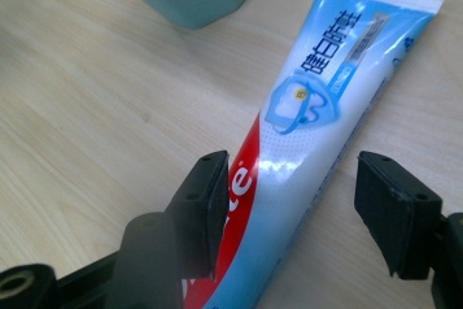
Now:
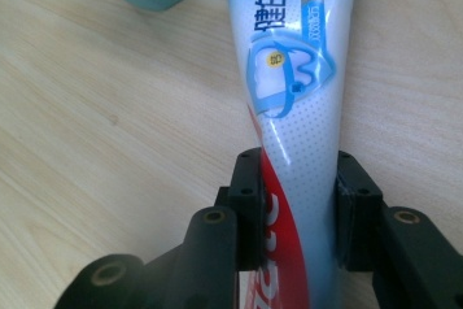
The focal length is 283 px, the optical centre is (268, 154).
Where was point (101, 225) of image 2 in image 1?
[126, 207]
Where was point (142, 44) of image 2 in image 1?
[176, 55]
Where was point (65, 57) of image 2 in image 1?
[107, 62]
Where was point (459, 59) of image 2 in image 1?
[441, 84]
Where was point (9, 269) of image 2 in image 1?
[40, 243]
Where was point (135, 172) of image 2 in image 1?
[161, 163]
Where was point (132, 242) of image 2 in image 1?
hidden
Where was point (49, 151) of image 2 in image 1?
[85, 141]
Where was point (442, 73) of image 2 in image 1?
[427, 94]
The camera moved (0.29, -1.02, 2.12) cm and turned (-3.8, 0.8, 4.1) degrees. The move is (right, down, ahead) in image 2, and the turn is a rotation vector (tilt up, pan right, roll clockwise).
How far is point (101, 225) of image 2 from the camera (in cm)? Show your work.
In image 1: (126, 207)
Lens distortion: small
Corrected for the turn = (126, 207) rotated by (3.8, -0.8, -4.1) degrees = (126, 198)
Shift in y = 198 - 225 = -27 px
Pixels from centre = 198 - 154 = 44 px
Depth = (focal length * move down - pixels from centre * move ahead) / shift = (283 * (-1.02) - 44 * 2.12) / (-27) = (-288.66 - 93.28) / (-27) = -381.94 / (-27) = 14.1 cm
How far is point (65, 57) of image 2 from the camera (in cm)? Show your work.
In image 1: (107, 62)
Lens distortion: small
Corrected for the turn = (107, 62) rotated by (3.8, -0.8, -4.1) degrees = (91, 52)
Shift in x = 91 - 65 = 26 px
Pixels from centre = 91 - 268 = -177 px
Depth = (focal length * move right - pixels from centre * move ahead) / shift = (283 * 0.29 - (-177) * 2.12) / 26 = (82.07 - (-375.24)) / 26 = 457.31 / 26 = 17.6 cm
